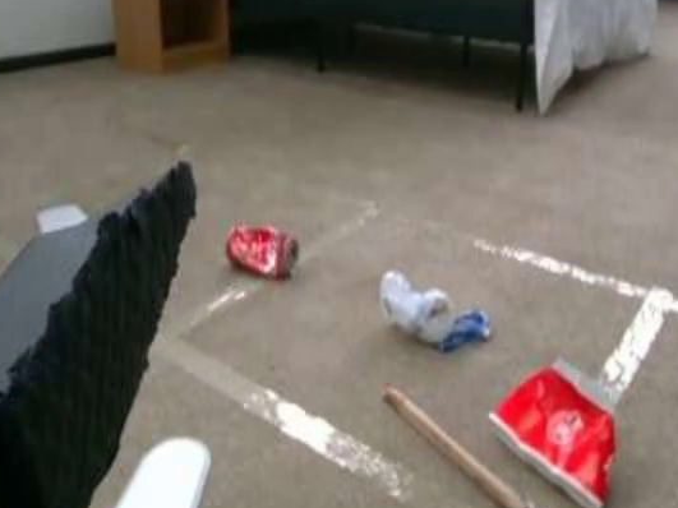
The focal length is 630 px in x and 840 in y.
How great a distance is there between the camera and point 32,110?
2245 mm

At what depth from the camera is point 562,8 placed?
2094mm

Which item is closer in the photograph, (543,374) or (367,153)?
(543,374)

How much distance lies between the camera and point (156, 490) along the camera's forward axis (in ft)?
2.487

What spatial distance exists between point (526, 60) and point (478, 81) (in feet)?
1.618

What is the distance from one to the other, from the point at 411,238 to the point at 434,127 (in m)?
0.797

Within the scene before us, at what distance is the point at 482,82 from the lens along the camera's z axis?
2627mm

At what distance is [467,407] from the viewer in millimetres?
870

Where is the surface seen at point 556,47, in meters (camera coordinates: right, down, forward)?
(0.773, -0.552, 2.114)

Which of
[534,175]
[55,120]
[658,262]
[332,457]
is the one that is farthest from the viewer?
[55,120]

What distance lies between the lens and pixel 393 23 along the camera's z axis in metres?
2.522

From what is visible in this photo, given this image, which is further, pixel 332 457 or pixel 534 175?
pixel 534 175

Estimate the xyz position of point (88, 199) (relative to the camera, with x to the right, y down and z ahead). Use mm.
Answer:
(-593, -102, 1540)

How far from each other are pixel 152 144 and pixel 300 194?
59.5 centimetres

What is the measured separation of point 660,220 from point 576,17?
44.27 inches

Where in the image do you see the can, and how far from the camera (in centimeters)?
(262, 252), 120.3 centimeters

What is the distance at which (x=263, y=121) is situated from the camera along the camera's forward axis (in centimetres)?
212.1

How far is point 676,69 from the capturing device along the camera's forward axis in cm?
293.6
